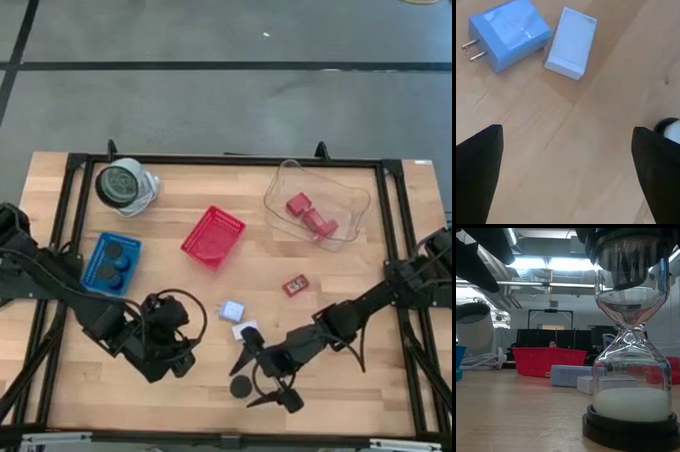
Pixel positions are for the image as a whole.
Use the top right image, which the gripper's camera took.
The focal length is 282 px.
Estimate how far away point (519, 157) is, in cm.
22.4
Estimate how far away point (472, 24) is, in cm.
22.5
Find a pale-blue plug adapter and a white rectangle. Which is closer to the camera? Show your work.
Pale-blue plug adapter: at (509, 32), depth ≈ 22.8 cm
White rectangle: at (570, 43), depth ≈ 25.5 cm
Depths: 22.8 < 25.5
Closer: pale-blue plug adapter
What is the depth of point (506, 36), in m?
0.23
